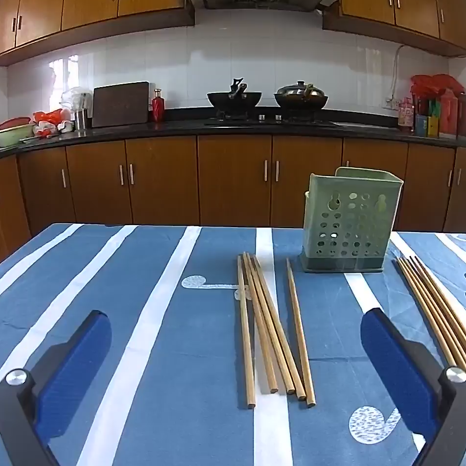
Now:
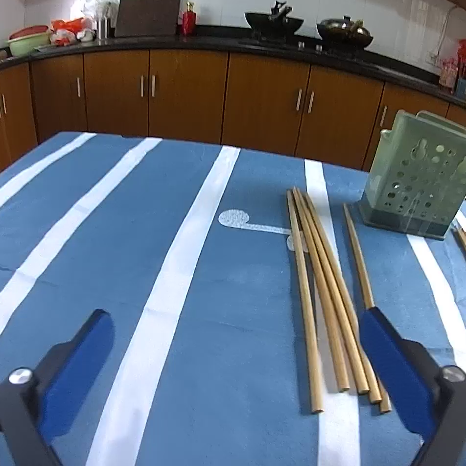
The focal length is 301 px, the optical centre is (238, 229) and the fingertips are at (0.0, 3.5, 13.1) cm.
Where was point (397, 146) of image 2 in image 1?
[314, 203]
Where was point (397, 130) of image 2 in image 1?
[312, 190]
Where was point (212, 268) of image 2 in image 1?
[175, 319]
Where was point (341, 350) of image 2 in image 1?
[272, 365]
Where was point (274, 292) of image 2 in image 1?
[222, 331]
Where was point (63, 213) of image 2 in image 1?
[63, 287]
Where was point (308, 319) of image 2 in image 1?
[246, 346]
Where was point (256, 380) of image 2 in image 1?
[207, 389]
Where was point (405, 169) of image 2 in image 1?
[326, 219]
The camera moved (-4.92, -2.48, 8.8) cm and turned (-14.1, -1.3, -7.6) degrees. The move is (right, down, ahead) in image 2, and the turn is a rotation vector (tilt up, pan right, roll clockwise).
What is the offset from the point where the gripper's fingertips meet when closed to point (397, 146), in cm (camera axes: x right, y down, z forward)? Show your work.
Same point in image 1: (314, 203)
Lens distortion: too large to triangulate
Estimated depth ≈ 27.9 cm
Right of the camera ≈ 16.9 cm
Down from the camera ≈ -8.8 cm
Offset = (right, down, depth) − fingertips = (16.9, -8.8, 27.9) − (0.0, 3.5, 13.1) = (16.9, -12.3, 14.8) cm
Between the fingers? no
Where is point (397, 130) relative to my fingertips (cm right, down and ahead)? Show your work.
Same point in image 1: (312, 190)
Lens distortion: too large to triangulate
Estimated depth ≈ 27.3 cm
Right of the camera ≈ 16.7 cm
Down from the camera ≈ -10.4 cm
Offset = (right, down, depth) − fingertips = (16.7, -10.4, 27.3) − (0.0, 3.5, 13.1) = (16.7, -13.9, 14.2) cm
Between the fingers? no
